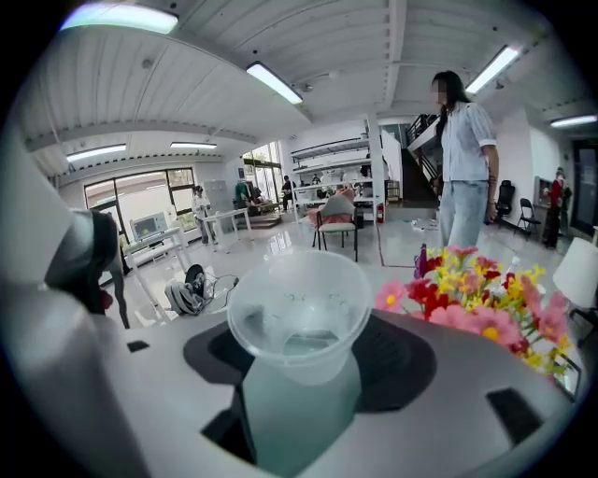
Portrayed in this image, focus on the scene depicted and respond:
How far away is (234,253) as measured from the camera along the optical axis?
2.602 m

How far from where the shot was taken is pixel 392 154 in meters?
4.572

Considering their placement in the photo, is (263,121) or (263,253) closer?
(263,253)

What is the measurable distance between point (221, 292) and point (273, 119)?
156.32 inches

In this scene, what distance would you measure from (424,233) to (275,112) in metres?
4.111

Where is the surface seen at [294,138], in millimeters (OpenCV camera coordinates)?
(-492, -5221, 6478)

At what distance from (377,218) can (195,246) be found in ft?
16.217

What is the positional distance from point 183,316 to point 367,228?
333.9cm

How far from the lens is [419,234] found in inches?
84.12

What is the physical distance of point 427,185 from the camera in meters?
4.438

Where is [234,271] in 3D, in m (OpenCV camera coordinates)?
(-1.016, 0.484, 1.888)

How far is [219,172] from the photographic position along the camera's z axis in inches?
185.54

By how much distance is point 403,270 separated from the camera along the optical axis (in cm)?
133.6

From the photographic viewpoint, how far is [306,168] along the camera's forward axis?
3224 millimetres

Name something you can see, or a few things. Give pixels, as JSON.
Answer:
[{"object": "clear cup", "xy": [294, 300]}]

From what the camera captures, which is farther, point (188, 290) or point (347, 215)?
point (347, 215)

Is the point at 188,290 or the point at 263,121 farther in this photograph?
the point at 263,121

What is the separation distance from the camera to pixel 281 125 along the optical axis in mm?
3329
